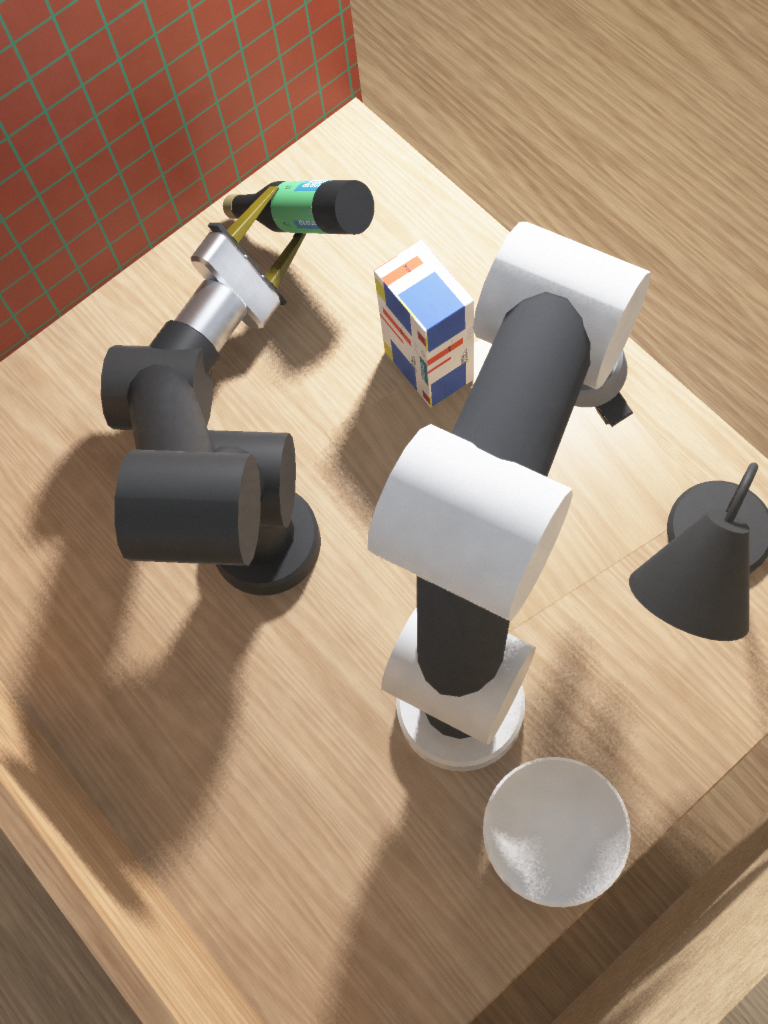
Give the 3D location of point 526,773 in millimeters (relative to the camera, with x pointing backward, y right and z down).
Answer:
(-1244, 145, 266)

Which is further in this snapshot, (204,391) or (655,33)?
(655,33)

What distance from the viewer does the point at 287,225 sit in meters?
1.44

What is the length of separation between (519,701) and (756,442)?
1.06 m

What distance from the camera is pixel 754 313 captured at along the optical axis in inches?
88.42

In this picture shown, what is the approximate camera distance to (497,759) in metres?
1.28

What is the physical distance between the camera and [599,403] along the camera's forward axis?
113.7 cm

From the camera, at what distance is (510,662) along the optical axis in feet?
3.62

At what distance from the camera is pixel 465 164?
241.5cm

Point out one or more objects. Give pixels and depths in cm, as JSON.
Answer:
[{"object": "bottle", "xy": [310, 207], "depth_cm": 138.8}]

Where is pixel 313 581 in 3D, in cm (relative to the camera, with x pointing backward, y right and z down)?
(-137.6, -7.9, 7.8)

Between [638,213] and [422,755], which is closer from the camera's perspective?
[422,755]

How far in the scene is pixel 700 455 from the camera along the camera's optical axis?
4.597 ft

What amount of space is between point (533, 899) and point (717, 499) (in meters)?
0.48

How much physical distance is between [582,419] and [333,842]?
556mm

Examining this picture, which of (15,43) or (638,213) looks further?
(638,213)

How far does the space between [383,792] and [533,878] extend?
0.578 feet

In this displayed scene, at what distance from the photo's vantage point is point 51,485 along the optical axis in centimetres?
144.4
